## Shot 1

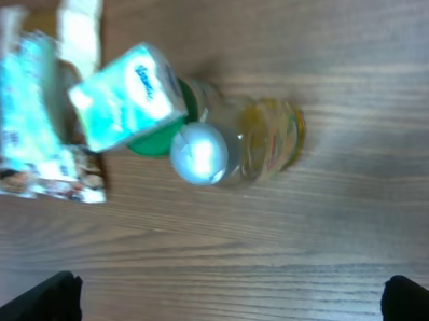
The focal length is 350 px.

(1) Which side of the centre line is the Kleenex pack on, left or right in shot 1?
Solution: left
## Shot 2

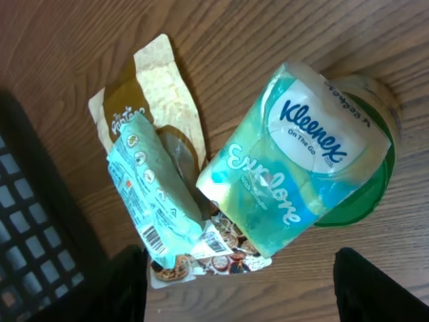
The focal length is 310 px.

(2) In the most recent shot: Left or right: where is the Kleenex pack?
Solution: right
